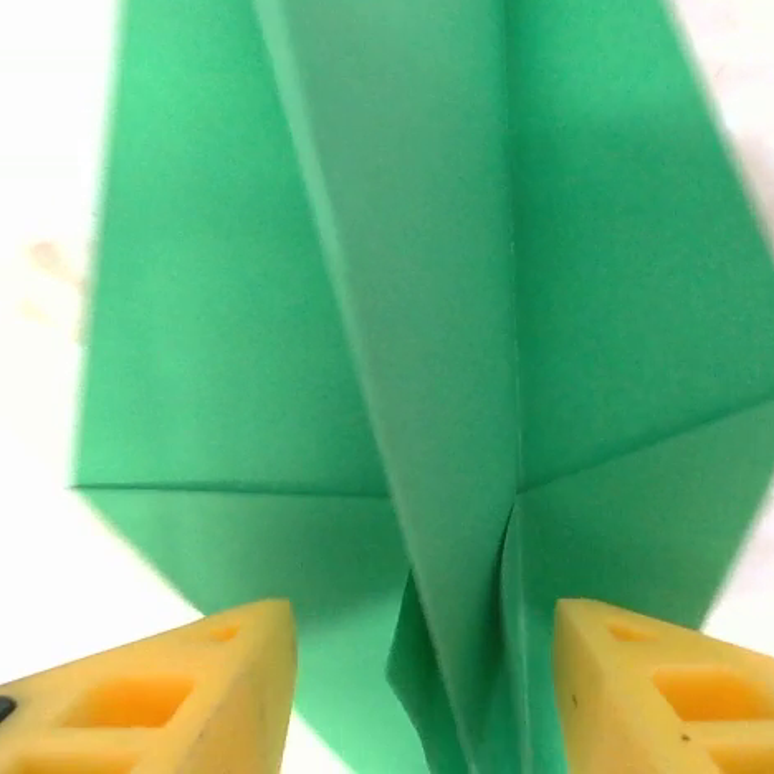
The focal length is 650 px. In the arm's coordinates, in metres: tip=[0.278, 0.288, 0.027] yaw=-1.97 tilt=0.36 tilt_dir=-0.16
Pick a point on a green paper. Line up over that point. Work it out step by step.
Green paper: pixel (449, 361)
Where the gripper would land: (426, 629)
Error right in the picture ≈ 0.003 m
Error up in the picture ≈ 0.039 m
Picture right, in the arm's axes = (cos(yaw), sin(yaw)) = (cos(-1.97), sin(-1.97)) = (-0.389, -0.921)
Picture up, in the arm's axes = (-sin(yaw), cos(yaw)) = (0.921, -0.389)
Move = error right × picture right + error up × picture up = 0.003 × (-0.389, -0.921) + 0.039 × (0.921, -0.389) = (0.035, -0.018) m
Goal = tip + move = (0.278, 0.288) + (0.035, -0.018) = (0.313, 0.270) m
Distance to move = √(0.035² + (-0.018)²) = 0.039 m
Lined up before moving (within 0.02 m)? 0.039 ≥ 0.02, so no
